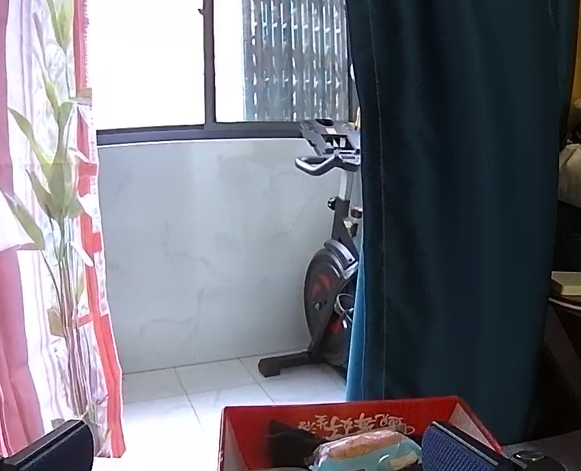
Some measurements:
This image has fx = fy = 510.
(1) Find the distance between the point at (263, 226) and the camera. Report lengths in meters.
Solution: around 2.29 meters
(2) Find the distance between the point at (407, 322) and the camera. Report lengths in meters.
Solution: around 0.68 meters
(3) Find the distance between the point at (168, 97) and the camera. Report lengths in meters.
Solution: around 2.17 meters
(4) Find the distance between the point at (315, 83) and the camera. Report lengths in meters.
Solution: around 2.48 meters
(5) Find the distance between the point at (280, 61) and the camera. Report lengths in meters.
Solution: around 2.39 meters
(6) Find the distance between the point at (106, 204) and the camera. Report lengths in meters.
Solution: around 2.03 meters
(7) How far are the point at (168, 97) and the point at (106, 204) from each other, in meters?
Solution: around 0.55 meters
